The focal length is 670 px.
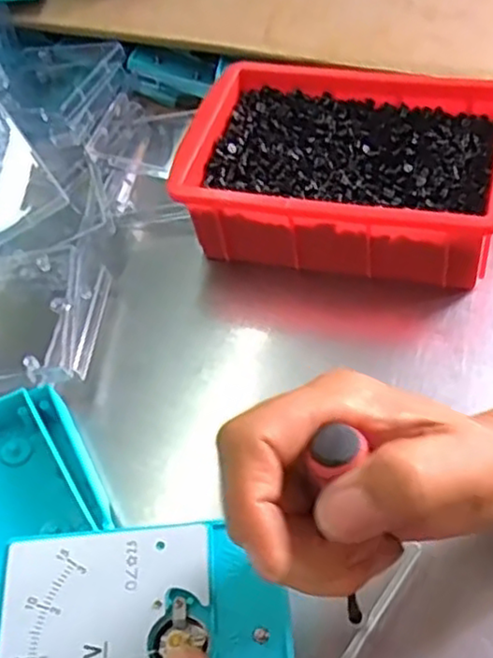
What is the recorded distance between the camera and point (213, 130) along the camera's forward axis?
456mm

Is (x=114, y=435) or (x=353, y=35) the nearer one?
(x=114, y=435)

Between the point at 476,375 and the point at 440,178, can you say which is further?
the point at 440,178

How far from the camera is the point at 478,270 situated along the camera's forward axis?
1.313 ft

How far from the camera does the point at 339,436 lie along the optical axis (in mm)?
194

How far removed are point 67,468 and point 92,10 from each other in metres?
0.353

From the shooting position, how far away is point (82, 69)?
0.565m

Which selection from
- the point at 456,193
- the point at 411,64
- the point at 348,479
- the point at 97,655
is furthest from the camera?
the point at 411,64

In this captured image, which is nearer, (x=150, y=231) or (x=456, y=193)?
(x=456, y=193)

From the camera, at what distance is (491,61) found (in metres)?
0.454

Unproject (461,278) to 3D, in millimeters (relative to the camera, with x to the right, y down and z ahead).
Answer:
(133, -30, 405)

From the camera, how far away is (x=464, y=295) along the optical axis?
40.7 centimetres

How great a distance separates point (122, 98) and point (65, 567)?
0.362 m

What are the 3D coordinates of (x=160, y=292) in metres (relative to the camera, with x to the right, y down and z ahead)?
(-0.055, -0.022, 0.468)

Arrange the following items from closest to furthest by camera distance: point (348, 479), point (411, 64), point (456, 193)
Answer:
1. point (348, 479)
2. point (456, 193)
3. point (411, 64)

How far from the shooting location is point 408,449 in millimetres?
182

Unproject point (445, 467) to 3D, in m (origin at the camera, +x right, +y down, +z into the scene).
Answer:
(0.056, 0.039, 0.180)

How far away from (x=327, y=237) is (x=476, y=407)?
0.136 meters

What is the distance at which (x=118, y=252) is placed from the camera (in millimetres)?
502

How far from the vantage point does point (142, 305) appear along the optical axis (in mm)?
462

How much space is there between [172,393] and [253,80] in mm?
228

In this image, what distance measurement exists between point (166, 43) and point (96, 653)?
1.371 feet
